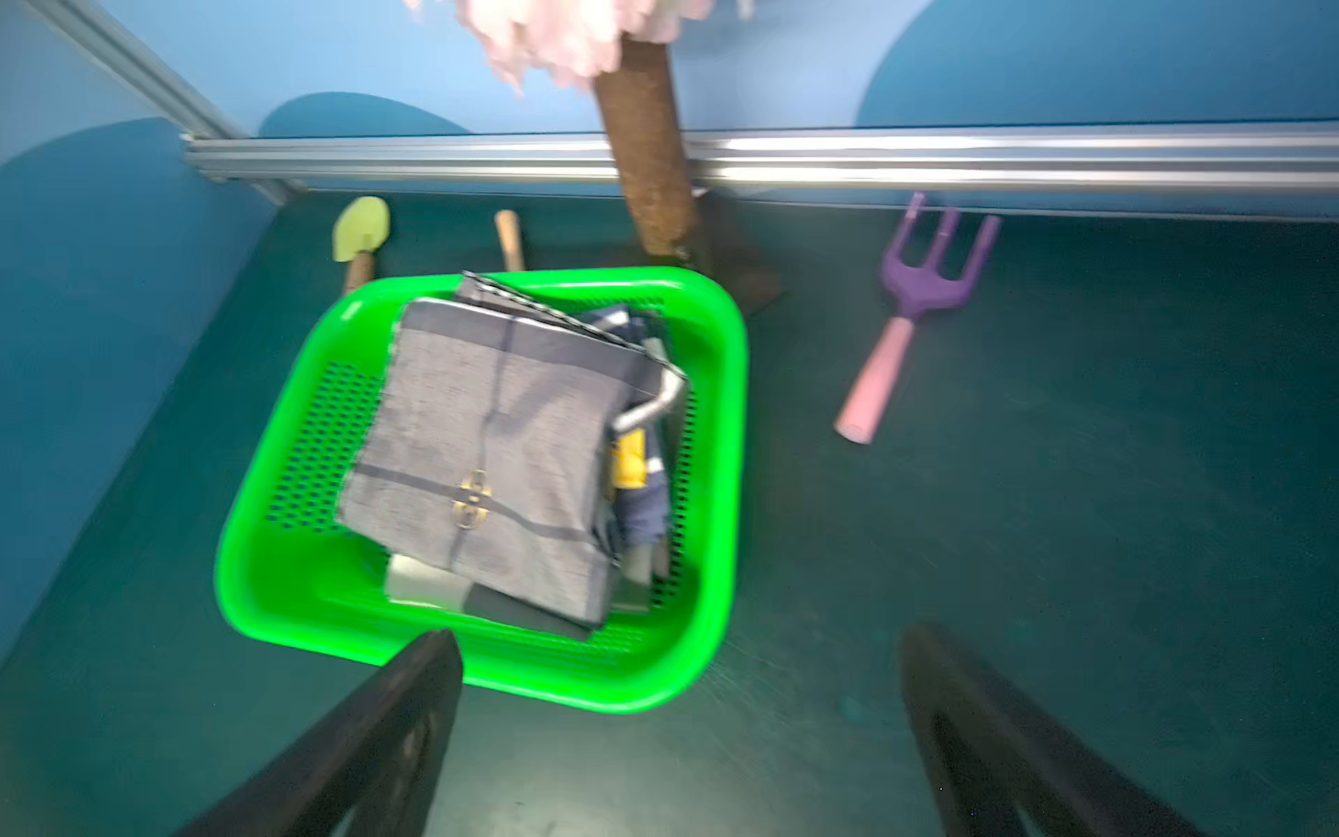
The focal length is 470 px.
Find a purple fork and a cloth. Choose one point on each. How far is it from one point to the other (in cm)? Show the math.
Purple fork: pixel (923, 291), depth ≈ 39.5 cm
Cloth: pixel (476, 478), depth ≈ 35.0 cm
Difference in the image plane ≈ 38.4 cm
Depth difference = 39.5 - 35.0 = 4.5 cm
Distance = √(difference in the image plane² + depth difference²) = √(38.4² + 4.5²) = 38.7 cm
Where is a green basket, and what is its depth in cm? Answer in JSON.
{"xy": [300, 577], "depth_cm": 34.8}
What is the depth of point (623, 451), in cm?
32.8
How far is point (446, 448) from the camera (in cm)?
35.8
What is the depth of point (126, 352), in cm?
54.3
